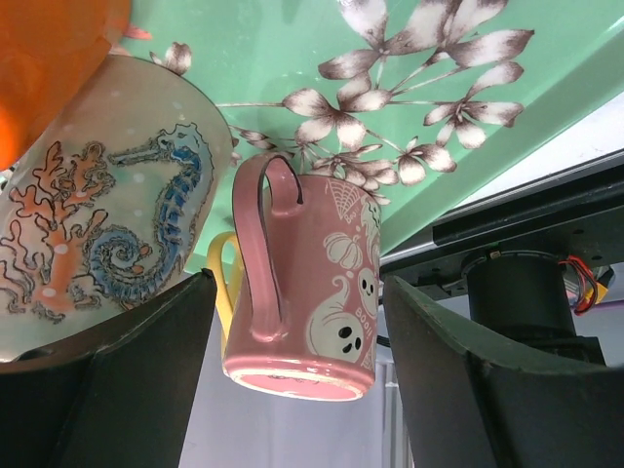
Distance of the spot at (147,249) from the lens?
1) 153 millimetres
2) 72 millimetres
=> 1
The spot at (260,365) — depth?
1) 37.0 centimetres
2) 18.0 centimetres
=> 2
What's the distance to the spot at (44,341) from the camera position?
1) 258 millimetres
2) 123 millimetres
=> 2
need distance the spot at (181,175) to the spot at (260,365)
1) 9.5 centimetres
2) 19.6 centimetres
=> 1
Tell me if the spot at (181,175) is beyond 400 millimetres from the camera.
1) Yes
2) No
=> 2
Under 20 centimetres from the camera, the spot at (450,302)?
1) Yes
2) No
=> 2
